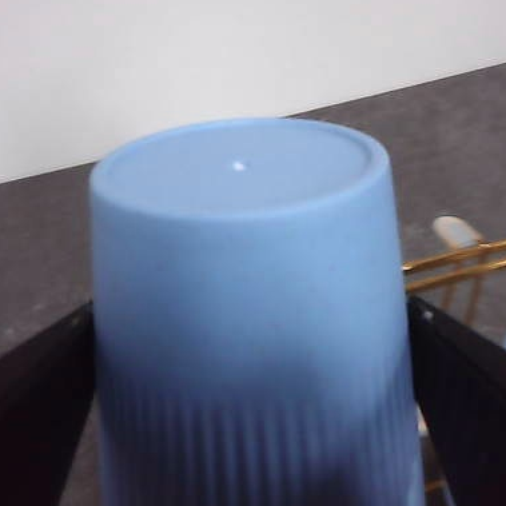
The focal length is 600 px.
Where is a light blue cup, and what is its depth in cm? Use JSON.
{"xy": [257, 377], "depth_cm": 9.7}
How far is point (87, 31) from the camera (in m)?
0.598
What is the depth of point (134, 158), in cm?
11.4
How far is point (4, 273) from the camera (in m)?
0.554
